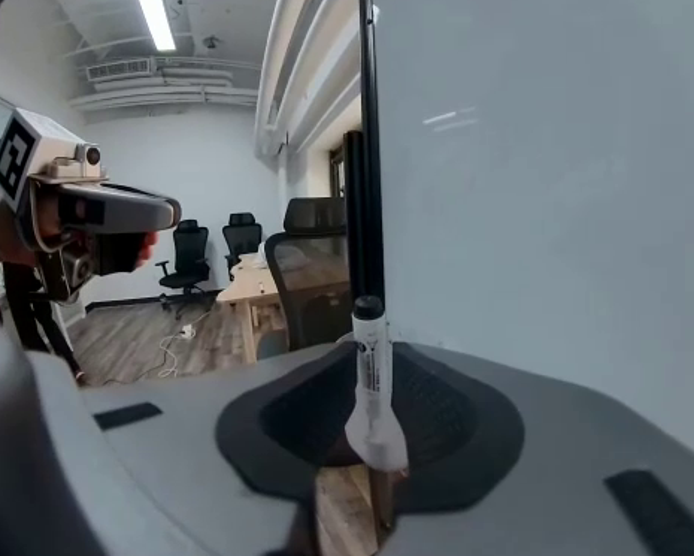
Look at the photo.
range the white marker at (369, 371) to the spot at (423, 217) - 10.8 cm.
measured depth of the white marker at (369, 371) - 12.1 cm.
depth to the spot at (170, 271) - 272.9 cm.
3D dist the spot at (344, 70) to the spot at (284, 99) - 59.3 cm.
